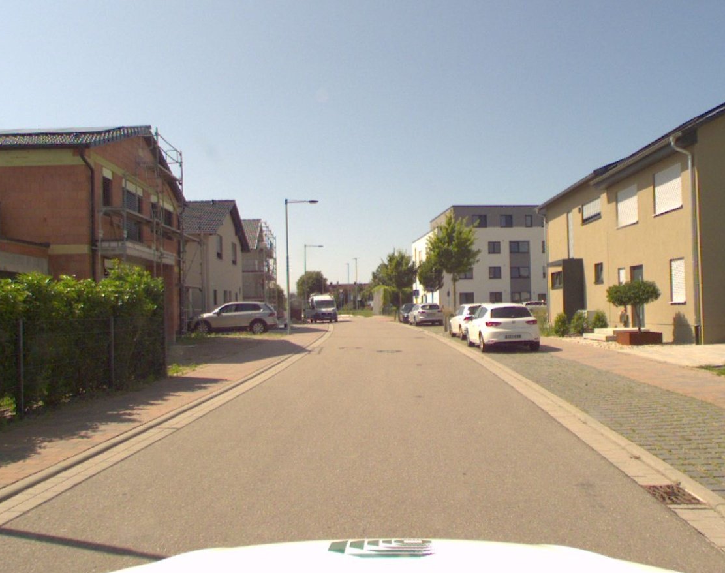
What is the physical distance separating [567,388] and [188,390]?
6.51 m

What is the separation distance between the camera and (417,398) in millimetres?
10205

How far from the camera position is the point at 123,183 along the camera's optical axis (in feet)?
70.3

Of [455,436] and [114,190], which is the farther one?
[114,190]

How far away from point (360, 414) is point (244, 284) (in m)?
42.4

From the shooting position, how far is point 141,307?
475 inches

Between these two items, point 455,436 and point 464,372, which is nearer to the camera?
point 455,436

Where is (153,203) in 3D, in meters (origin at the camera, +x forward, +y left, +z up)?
(21.33, 6.99, 2.73)

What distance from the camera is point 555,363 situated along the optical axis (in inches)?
585

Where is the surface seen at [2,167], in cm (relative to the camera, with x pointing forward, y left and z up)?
(1829, 1027, 334)

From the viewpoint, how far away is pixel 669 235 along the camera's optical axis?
1974 cm

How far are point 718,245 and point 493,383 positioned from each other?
1004cm

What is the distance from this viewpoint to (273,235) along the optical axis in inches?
2278

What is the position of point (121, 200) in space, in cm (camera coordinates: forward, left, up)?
(2116, 800, 281)

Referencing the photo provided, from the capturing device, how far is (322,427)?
7.80 metres

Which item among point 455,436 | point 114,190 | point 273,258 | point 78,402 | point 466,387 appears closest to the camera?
point 455,436

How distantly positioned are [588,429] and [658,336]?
12683 millimetres

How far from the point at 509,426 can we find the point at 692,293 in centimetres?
1330

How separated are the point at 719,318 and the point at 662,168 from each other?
5215 mm

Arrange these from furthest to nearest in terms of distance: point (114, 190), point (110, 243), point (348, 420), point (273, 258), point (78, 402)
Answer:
point (273, 258), point (114, 190), point (110, 243), point (78, 402), point (348, 420)

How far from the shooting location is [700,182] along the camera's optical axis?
17998 millimetres

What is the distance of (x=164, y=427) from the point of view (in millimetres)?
7843
